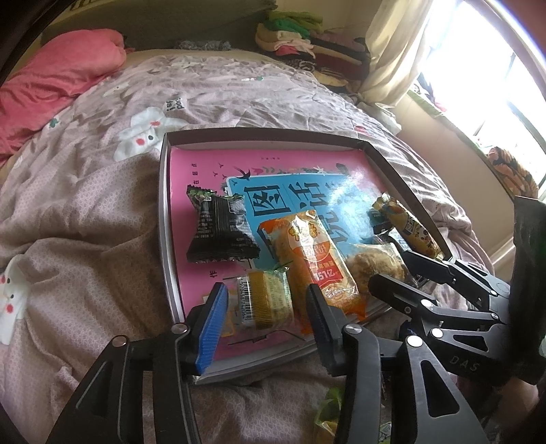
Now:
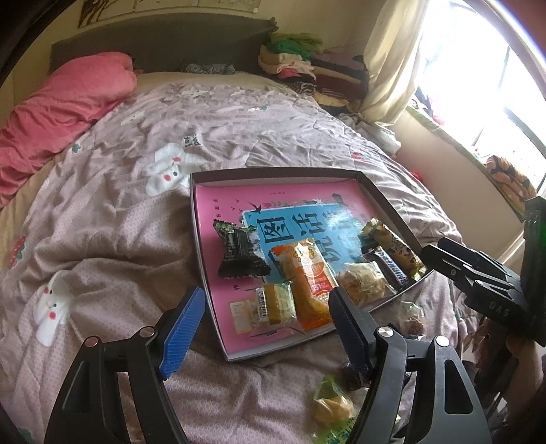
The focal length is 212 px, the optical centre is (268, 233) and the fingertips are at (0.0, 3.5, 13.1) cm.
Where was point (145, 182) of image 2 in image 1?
[114, 148]
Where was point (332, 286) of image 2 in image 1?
[341, 273]
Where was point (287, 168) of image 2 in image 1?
[284, 130]
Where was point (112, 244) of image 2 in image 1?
[63, 219]
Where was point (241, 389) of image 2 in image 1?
[217, 418]
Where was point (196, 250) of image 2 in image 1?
[160, 223]
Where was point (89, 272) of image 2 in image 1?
[41, 255]
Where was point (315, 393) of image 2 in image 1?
[316, 415]
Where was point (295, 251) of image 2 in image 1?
[291, 227]
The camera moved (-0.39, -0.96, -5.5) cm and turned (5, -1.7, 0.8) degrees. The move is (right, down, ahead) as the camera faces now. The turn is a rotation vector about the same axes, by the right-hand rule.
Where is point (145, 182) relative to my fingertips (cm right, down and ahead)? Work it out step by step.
Same point in image 1: (114, 148)
Lens distortion: too large to triangulate
Estimated depth ≈ 25.1 cm
Right of the camera ≈ -17.1 cm
Down from the camera ≈ -7.1 cm
From the fingertips = (right, down, depth) − fingertips = (-17.1, -7.1, 25.1) − (0.0, 3.5, 13.1) = (-17.1, -10.6, 12.0) cm
Between the fingers? no
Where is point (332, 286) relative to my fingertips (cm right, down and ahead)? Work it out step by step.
Same point in image 1: (341, 273)
Lens distortion: small
Corrected for the turn = (341, 273) rotated by (-5, 1.7, -0.8) degrees = (350, 292)
Disparity in x = 350 − 332 = 18 px
Pixels from centre = 350 − 268 = 82 px
Depth = (focal length × move right − pixels from centre × move ahead) ÷ disparity = (212 × (-0.39) − 82 × (-5.5)) ÷ 18 = (-82.68 − (-451)) ÷ 18 = 368.32 ÷ 18 = 20.5 cm
Right of the camera ≈ 6.5 cm
Down from the camera ≈ 5.3 cm
From the fingertips = (right, down, depth) − fingertips = (6.5, 5.3, 20.5) − (0.0, 3.5, 13.1) = (6.5, 1.8, 7.4) cm
Between the fingers? no
